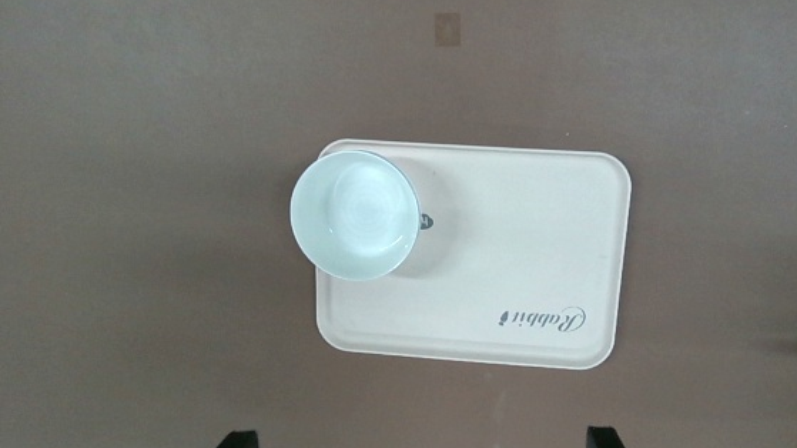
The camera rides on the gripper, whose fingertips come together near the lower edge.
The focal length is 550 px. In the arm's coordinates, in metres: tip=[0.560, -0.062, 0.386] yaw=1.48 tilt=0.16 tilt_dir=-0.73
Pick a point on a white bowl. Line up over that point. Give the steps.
White bowl: at (357, 213)
Where the gripper would land: (489, 206)
Gap right in the picture ≈ -0.128 m
Gap up in the picture ≈ -0.004 m
Picture right, in the arm's axes = (cos(yaw), sin(yaw)) = (cos(1.48), sin(1.48)) = (0.091, 0.996)
Picture up, in the arm's axes = (-sin(yaw), cos(yaw)) = (-0.996, 0.091)
Move = gap right * picture right + gap up * picture up = -0.128 * (0.091, 0.996) + (-0.004) * (-0.996, 0.091) = (-0.008, -0.128) m
Target = tip + move = (0.560, -0.062) + (-0.008, -0.128) = (0.552, -0.190) m
Distance to move = sqrt((-0.008)^2 + (-0.128)^2) = 0.128 m
Lined up to begin with (within 0.02 m)? 0.128 >= 0.02, so no
